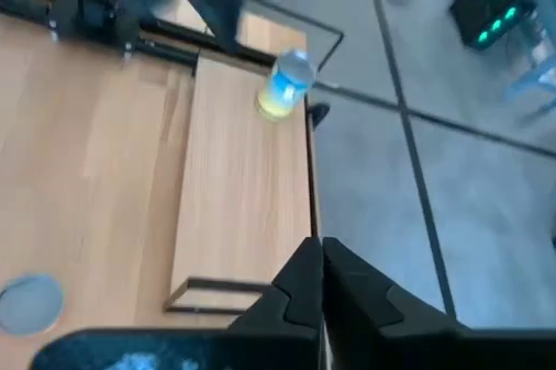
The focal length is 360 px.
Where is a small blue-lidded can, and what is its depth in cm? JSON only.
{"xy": [293, 75], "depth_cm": 52.3}
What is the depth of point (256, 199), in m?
0.529
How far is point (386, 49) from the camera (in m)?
2.556
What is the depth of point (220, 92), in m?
0.583
